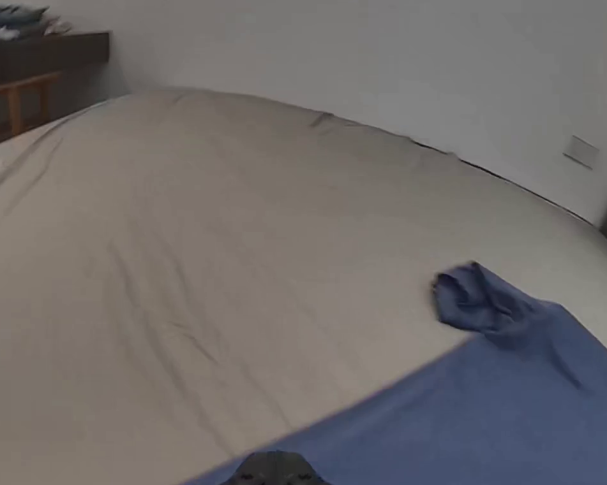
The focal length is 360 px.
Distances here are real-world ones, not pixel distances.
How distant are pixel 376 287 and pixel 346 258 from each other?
6.0 centimetres

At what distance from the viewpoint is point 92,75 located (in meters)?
1.338

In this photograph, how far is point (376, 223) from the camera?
1.892 ft

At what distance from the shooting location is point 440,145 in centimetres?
131.5

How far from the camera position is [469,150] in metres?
1.302

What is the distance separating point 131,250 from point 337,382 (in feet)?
0.859

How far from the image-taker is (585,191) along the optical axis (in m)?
1.265

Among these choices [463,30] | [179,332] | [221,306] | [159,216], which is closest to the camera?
[179,332]

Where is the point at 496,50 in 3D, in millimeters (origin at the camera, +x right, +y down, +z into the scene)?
(699, -720, 1101)

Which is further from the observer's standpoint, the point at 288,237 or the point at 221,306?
the point at 288,237

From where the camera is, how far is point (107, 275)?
0.331 metres

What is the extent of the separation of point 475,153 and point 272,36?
2.855ft

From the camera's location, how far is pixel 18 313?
0.259 metres

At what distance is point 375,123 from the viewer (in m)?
1.318

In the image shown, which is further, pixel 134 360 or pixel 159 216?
pixel 159 216

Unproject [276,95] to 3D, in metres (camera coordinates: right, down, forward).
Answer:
(-0.096, -0.565, 1.320)

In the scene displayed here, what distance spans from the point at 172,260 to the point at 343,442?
25.7 centimetres

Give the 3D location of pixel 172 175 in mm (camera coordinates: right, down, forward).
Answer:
(-211, -114, 562)

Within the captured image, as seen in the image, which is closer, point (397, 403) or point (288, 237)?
point (397, 403)

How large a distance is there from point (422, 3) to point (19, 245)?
1344mm

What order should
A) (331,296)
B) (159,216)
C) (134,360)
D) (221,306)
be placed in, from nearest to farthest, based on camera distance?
1. (134,360)
2. (221,306)
3. (331,296)
4. (159,216)

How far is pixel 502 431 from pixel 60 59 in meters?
1.546

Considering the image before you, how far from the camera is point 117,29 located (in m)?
1.229
